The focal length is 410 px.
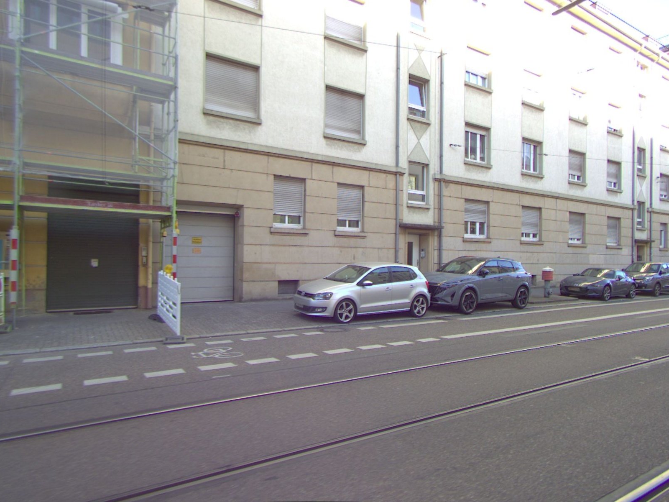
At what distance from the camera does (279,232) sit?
13.2 m

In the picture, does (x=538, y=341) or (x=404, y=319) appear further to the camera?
(x=404, y=319)

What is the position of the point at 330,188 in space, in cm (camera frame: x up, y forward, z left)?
(209, 1432, 17)

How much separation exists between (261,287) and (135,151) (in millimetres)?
5203

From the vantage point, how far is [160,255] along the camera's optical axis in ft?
35.9

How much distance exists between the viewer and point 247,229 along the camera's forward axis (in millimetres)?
12639

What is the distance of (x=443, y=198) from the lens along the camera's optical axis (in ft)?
57.5

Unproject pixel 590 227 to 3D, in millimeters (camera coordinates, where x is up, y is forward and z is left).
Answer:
(1292, 24219, -14556)

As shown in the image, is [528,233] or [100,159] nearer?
[100,159]

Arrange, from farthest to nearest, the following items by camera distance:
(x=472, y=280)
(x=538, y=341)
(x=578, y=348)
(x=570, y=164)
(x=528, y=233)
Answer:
(x=570, y=164) → (x=528, y=233) → (x=472, y=280) → (x=538, y=341) → (x=578, y=348)

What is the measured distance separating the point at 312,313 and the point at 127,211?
515 cm

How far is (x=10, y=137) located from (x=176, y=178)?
383 cm

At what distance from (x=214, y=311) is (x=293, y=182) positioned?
540cm

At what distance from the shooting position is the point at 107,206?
29.5ft

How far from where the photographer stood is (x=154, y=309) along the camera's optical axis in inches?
371

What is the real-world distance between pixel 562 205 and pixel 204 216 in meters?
19.1

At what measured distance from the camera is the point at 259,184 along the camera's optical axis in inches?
506

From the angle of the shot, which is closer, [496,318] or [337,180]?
[496,318]

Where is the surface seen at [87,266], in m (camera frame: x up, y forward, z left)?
(-0.39, 10.35, 6.40)

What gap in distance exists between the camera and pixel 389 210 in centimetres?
1585

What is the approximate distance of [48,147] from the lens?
9.76 m

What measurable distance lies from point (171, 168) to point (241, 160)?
3.21m

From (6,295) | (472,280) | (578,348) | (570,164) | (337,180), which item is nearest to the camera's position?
(578,348)
